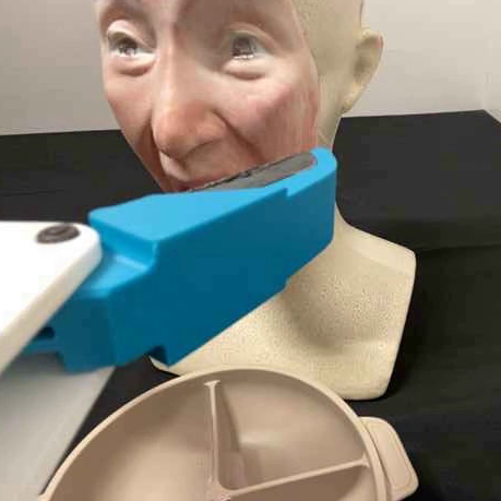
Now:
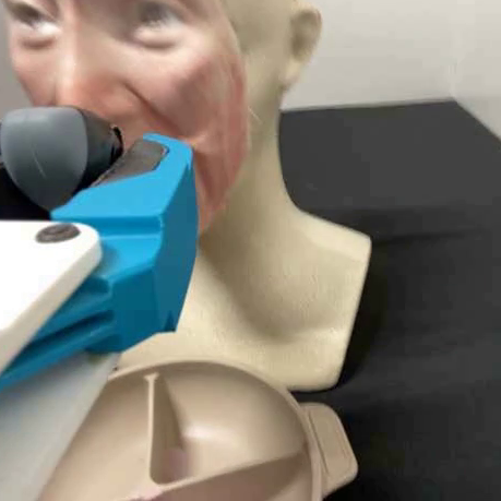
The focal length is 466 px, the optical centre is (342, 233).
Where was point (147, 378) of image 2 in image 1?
[208, 384]
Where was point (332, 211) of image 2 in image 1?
[369, 221]
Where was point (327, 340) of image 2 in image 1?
[377, 351]
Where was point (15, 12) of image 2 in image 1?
[112, 42]
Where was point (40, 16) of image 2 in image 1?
[138, 46]
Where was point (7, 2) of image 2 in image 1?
[104, 33]
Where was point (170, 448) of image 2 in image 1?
[231, 452]
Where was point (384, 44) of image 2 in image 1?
[415, 54]
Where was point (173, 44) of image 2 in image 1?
[260, 74]
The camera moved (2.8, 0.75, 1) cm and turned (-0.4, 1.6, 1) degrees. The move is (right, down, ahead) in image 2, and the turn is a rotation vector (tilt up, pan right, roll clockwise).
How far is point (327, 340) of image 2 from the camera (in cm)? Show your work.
Same point in image 1: (377, 351)
Lens distortion: small
With the camera's turn undone = (377, 351) rotated by (0.4, -1.6, -1) degrees = (366, 347)
Parallax in x = 366 - 327 = 39 px
Pixels from centre = 366 - 342 = 24 px
Depth = (focal length * move right - pixels from centre * move ahead) / parallax = (466 * 2.8 - 24 * 1) / 39 = (1304.8 - 24) / 39 = 1280.8 / 39 = 32.8 cm
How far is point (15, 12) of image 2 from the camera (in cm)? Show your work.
Same point in image 1: (112, 42)
Lens distortion: too large to triangulate
Estimated depth ~ 20.6 cm
